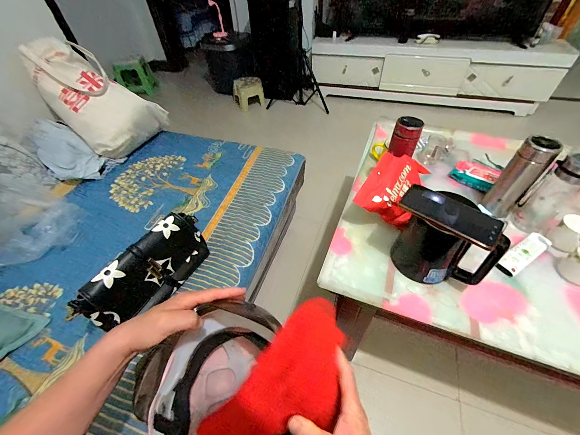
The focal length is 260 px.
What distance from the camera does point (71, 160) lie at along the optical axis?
91.4cm

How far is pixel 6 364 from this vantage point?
542 mm

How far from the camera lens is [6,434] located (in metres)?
0.27

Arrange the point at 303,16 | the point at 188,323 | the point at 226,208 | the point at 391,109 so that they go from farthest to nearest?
the point at 391,109 → the point at 303,16 → the point at 226,208 → the point at 188,323

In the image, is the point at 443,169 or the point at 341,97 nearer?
the point at 443,169

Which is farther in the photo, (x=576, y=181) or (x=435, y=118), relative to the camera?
(x=435, y=118)

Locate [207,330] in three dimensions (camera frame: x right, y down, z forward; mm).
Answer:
(-132, 180, 409)

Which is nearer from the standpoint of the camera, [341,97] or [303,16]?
[303,16]

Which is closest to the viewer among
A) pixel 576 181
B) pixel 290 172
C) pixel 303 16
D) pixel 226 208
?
pixel 576 181

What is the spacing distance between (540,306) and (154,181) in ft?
3.69

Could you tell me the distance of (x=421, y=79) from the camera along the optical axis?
79.04 inches

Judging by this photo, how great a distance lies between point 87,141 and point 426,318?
1.19 meters

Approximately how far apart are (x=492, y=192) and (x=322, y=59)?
6.249 feet

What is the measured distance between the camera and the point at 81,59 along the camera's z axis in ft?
3.05

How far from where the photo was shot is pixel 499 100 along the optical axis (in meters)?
1.97

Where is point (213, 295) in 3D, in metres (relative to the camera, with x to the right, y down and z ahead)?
(-0.110, 0.111, 0.365)

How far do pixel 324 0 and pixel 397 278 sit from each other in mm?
2374

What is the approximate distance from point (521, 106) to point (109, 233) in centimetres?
275.7

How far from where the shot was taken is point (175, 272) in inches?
24.71

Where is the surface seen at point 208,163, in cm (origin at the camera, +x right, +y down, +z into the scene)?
(-31.9, -21.0, 99.7)

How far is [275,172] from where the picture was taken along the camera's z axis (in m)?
0.95

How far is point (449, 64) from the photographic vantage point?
1.91 metres

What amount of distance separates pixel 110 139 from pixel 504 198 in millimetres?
1268
